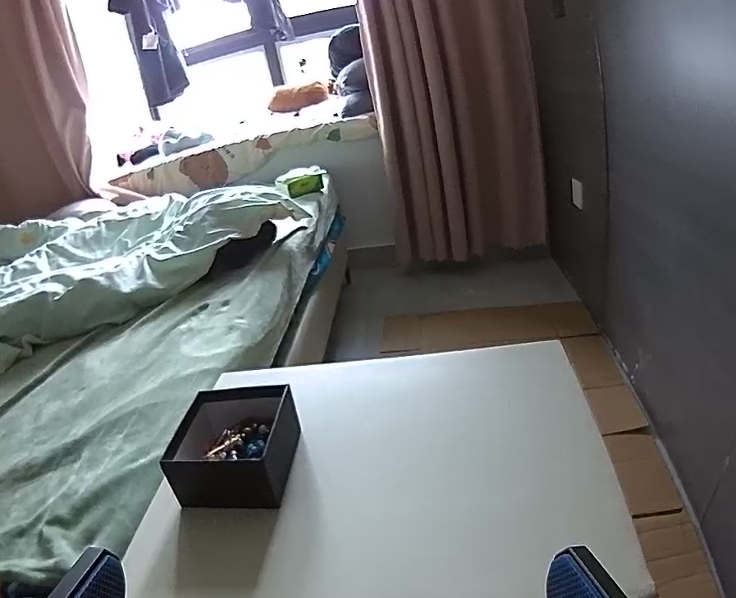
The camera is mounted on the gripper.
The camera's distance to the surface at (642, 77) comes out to 0.88 metres.
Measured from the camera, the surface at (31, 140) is 1.84 metres away.
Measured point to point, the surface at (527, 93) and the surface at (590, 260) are 0.69 metres apart.
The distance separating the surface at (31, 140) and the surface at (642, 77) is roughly 2.26 metres.
